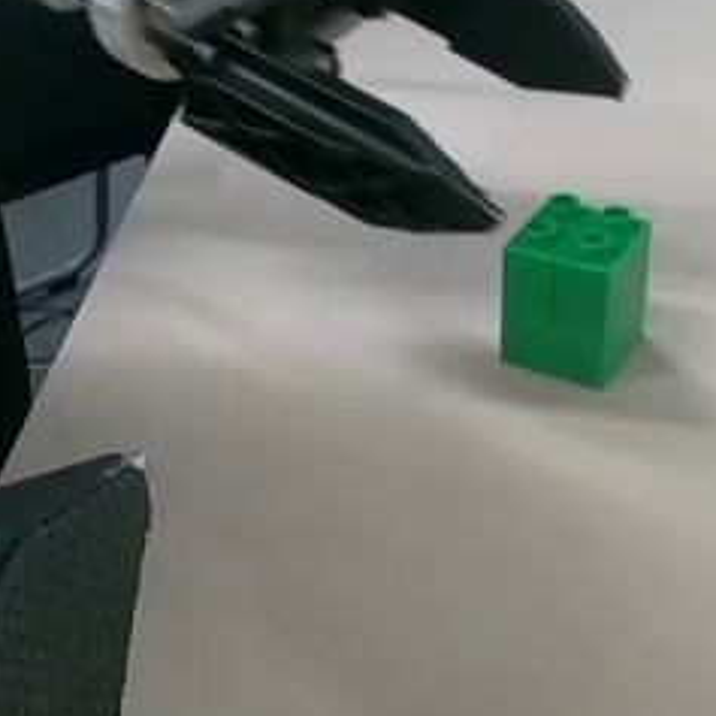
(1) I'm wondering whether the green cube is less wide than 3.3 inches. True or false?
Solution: true
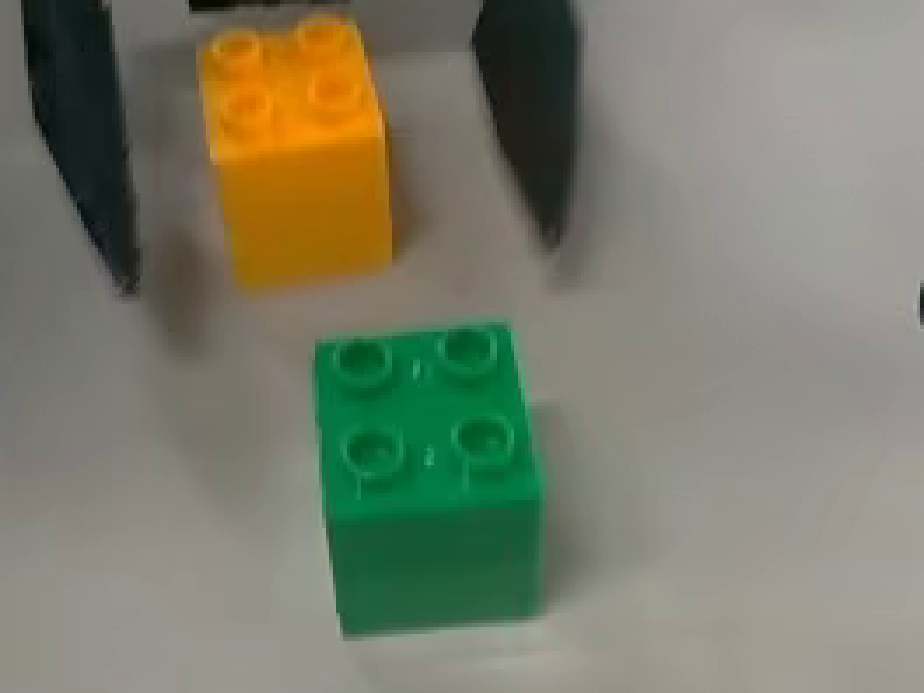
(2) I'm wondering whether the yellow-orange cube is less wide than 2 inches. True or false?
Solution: true
